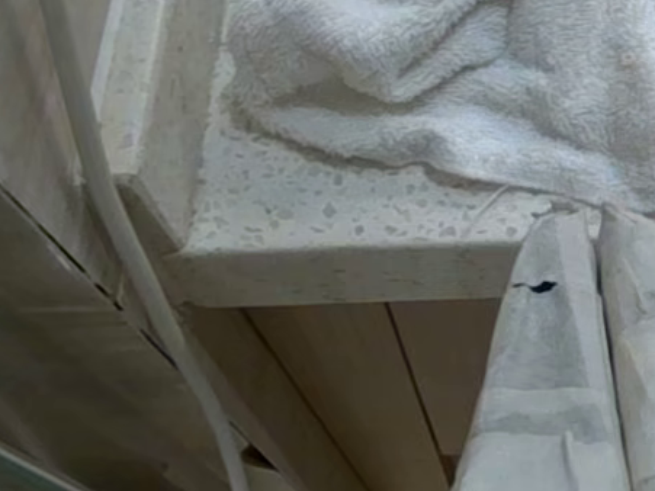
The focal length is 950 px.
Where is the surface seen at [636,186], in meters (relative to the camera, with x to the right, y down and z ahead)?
(0.090, -0.017, 0.262)

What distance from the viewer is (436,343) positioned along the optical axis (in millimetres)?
405

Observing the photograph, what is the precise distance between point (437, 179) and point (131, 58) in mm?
92

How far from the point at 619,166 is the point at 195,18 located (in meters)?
0.14

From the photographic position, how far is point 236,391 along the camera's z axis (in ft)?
1.22

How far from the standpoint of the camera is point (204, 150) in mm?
302

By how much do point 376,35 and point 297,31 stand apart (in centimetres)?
2.3

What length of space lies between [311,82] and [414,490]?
45.2cm

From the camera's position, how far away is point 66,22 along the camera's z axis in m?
0.24

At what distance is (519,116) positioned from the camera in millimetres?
276

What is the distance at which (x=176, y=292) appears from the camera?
11.97 inches

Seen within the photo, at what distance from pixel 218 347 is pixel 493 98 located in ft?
0.45

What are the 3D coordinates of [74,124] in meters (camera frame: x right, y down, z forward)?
(-0.061, -0.030, 0.249)

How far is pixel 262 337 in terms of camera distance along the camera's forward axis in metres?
0.40

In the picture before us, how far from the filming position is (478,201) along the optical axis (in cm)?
27.3

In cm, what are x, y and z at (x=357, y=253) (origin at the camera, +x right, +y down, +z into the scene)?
(1.0, 0.3, 28.0)

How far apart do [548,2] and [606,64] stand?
27 millimetres

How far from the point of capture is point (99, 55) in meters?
0.27
